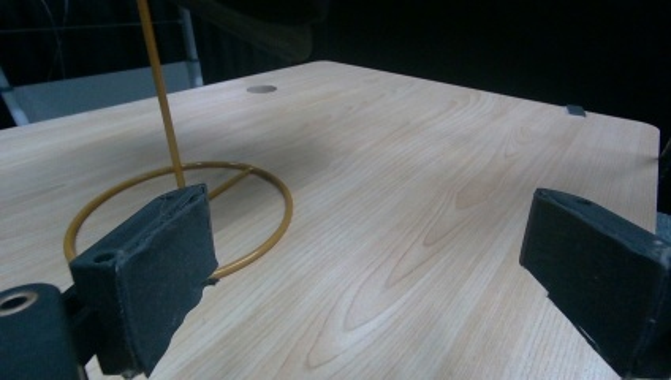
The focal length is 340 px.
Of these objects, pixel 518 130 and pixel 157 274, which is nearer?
pixel 157 274

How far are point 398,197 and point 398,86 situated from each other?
1.206ft

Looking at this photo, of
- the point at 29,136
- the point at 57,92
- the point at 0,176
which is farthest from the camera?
the point at 57,92

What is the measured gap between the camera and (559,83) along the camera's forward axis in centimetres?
74.0

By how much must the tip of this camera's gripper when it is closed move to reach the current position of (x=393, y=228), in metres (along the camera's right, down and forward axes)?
(0.033, 0.021, 0.140)

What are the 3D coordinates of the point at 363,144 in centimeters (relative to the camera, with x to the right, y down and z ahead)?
(3.0, -5.1, 38.2)

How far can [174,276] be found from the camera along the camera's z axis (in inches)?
2.93

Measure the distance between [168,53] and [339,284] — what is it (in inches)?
80.83

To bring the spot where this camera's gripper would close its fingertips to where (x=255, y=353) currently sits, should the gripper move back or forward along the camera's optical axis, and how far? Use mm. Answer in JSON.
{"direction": "forward", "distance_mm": 53}

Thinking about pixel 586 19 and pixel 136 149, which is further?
pixel 586 19

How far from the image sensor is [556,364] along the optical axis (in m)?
0.16

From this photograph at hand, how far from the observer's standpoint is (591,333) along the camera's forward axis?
0.07 metres

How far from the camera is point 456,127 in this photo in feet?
1.43

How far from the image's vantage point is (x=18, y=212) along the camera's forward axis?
0.26 m

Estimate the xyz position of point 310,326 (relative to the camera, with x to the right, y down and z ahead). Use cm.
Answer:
(-1.3, 7.2, 18.1)

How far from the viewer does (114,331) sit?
0.201 feet

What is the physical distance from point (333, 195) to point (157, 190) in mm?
150

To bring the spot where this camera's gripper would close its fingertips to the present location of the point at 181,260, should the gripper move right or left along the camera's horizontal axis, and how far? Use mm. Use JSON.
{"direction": "left", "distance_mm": 44}

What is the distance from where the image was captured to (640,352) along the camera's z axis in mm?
64

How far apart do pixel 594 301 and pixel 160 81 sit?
0.23 metres

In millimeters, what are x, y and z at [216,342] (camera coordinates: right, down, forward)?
(-60, 76, 172)

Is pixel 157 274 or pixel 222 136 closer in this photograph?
pixel 157 274

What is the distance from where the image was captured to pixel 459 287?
206mm

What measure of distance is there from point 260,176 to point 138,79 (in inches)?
67.90

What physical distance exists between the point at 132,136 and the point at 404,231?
1.082 ft

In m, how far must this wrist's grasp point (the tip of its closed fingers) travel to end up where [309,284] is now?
0.11

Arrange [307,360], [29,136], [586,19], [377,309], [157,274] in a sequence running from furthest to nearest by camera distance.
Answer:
1. [586,19]
2. [29,136]
3. [377,309]
4. [307,360]
5. [157,274]
